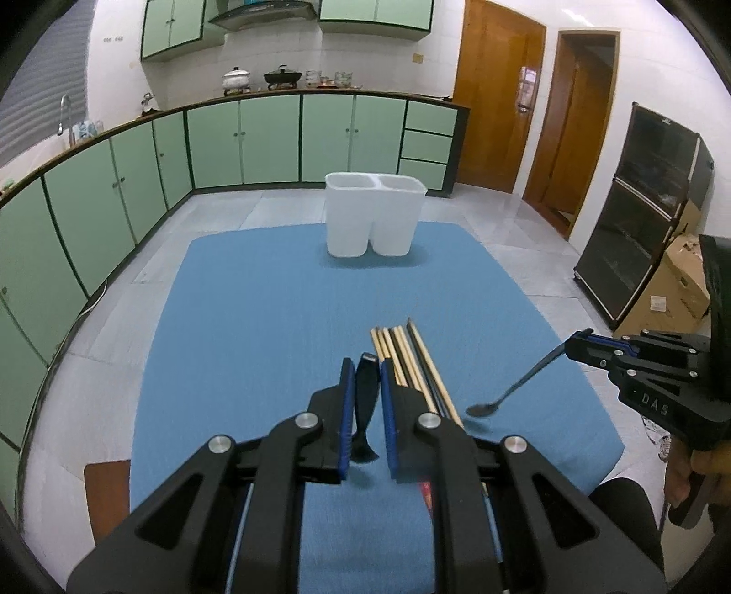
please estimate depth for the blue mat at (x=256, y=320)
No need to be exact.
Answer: ~13 in
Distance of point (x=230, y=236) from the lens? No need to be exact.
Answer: ~19 in
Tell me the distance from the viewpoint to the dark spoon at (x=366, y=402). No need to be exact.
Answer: ~5 in
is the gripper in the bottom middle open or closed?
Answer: it's partly open, with a gap between its jaws.
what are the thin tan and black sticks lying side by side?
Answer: chopsticks
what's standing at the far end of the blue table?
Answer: a white two-part holder
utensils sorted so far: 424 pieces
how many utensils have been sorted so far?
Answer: 424 pieces
